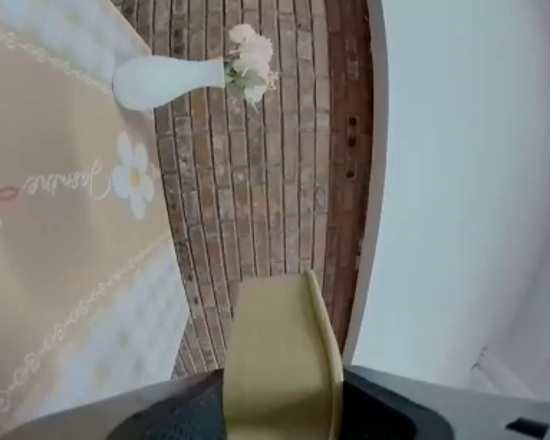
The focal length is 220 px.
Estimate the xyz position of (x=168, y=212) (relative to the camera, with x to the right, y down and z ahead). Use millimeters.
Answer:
(-384, -38, 748)

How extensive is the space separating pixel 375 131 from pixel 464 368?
193.9 cm

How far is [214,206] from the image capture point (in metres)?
0.774

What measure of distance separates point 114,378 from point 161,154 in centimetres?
68.4

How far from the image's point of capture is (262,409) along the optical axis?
75 mm

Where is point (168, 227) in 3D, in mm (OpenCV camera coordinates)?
(-315, 16, 610)

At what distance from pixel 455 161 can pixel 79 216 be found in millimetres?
1040

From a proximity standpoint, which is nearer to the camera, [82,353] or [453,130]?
[82,353]

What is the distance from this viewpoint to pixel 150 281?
0.416 meters

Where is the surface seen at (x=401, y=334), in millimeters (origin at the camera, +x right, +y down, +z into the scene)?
(635, 542, 883)

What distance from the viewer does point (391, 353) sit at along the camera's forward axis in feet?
3.008

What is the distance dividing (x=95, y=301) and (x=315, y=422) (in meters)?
0.297

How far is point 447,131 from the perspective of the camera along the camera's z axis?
25.63 inches

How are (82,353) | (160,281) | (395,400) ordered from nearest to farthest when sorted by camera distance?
(395,400), (82,353), (160,281)

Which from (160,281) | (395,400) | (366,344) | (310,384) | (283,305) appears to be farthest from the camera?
(366,344)

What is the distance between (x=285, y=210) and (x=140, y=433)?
79.4 cm

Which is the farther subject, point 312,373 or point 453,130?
point 453,130

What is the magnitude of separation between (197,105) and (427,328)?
1.417 metres

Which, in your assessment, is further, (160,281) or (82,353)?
(160,281)

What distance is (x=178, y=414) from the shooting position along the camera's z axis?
52mm

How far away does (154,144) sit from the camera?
0.533m

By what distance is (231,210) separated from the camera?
0.788 meters

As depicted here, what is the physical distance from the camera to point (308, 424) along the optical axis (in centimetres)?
7.1
